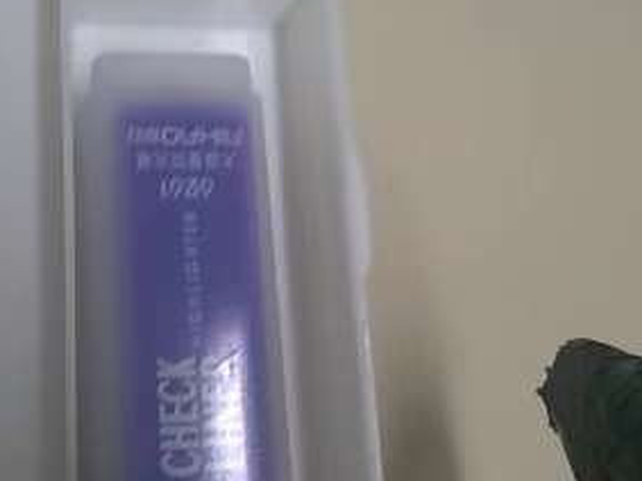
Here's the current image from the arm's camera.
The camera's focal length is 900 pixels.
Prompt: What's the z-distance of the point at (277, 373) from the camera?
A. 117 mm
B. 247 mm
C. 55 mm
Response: A. 117 mm

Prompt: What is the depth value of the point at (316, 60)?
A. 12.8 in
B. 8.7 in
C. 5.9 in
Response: C. 5.9 in

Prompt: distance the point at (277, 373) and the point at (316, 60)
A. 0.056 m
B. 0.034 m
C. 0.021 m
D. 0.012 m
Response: A. 0.056 m

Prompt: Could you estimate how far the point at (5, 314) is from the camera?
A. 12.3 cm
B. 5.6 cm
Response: A. 12.3 cm

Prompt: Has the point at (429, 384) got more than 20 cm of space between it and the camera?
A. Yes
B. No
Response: B. No

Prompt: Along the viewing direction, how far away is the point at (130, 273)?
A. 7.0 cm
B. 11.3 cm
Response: B. 11.3 cm

